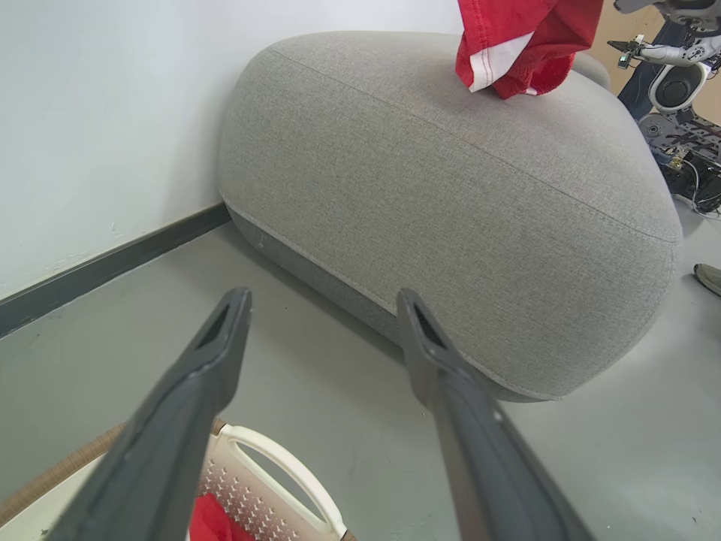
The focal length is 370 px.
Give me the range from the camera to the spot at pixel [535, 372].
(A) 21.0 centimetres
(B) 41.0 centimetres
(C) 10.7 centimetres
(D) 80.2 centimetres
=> (B)
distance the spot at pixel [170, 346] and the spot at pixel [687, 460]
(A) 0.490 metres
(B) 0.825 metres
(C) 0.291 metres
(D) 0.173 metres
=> (B)
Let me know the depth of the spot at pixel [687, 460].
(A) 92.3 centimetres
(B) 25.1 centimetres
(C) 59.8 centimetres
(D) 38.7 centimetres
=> (C)
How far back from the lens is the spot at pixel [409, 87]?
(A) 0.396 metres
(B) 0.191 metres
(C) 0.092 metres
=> (A)
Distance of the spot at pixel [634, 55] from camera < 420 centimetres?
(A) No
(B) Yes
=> (B)
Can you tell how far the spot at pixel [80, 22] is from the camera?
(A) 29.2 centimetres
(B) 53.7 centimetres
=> (A)
